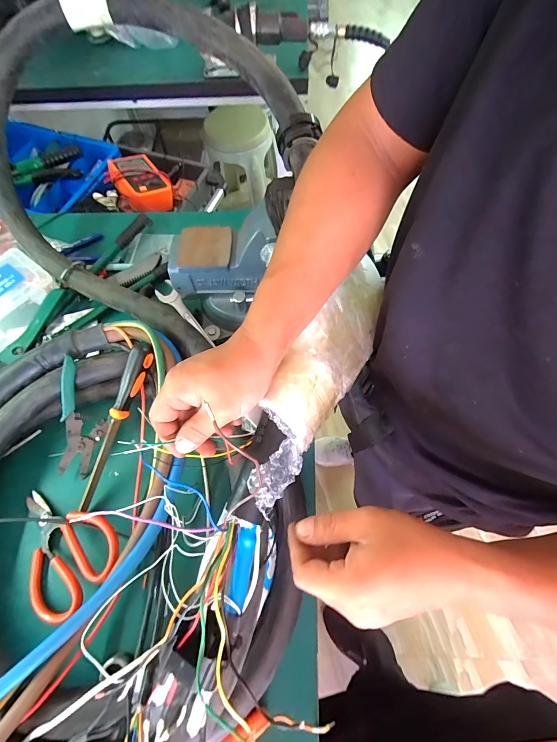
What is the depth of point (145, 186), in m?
0.801
